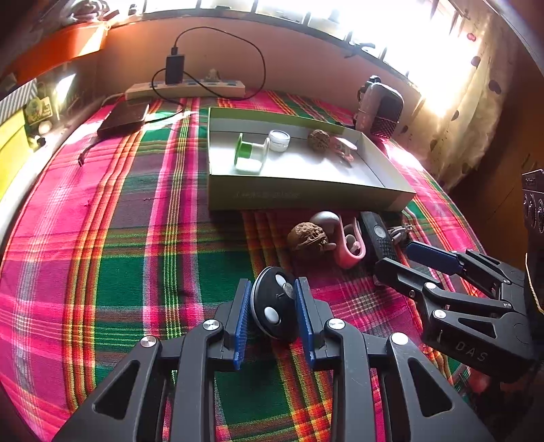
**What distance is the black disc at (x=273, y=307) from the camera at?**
4 inches.

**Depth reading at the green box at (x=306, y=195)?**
7 inches.

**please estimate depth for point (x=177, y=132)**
9 inches.

